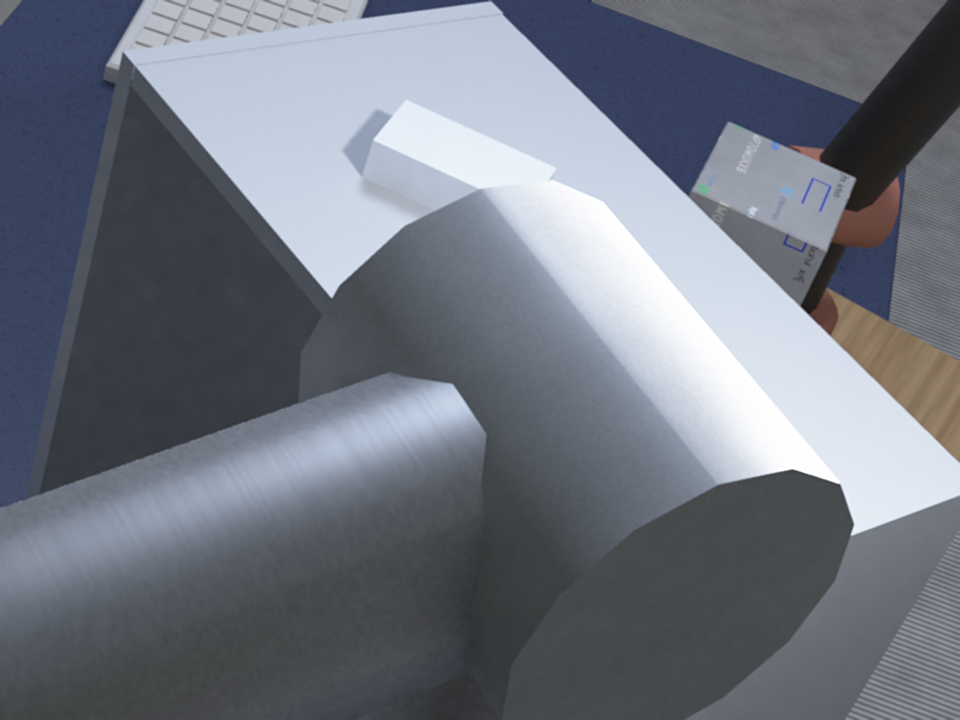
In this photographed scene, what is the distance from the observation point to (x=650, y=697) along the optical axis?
0.376 meters

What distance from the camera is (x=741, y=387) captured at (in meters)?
0.364

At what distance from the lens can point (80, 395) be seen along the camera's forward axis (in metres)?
0.977

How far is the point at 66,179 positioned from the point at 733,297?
50.6 cm

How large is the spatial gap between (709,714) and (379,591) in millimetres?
478

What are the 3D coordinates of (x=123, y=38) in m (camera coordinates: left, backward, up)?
(0.217, -1.330, 0.196)

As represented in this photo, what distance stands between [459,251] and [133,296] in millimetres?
599

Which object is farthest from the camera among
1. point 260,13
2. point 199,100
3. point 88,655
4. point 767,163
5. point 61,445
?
point 260,13

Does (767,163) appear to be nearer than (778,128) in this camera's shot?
Yes

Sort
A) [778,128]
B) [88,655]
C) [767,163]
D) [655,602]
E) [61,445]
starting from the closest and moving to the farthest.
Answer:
[88,655], [655,602], [61,445], [767,163], [778,128]

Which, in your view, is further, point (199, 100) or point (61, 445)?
point (61, 445)

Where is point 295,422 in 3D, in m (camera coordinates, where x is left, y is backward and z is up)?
(0.030, -0.355, -0.010)

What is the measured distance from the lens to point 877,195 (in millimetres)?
1210

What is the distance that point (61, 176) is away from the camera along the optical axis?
1231mm

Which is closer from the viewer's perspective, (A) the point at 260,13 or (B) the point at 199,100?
(B) the point at 199,100

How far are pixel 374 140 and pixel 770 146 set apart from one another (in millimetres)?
312

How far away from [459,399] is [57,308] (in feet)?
2.685

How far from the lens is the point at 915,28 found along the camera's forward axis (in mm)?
3744

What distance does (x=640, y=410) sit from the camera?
34.8 centimetres

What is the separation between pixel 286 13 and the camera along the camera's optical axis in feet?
4.585

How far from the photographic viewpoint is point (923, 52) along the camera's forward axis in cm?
112.1

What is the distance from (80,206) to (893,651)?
154.8cm

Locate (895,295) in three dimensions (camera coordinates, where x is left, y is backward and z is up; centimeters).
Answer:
(-58.9, -309.8, 9.1)
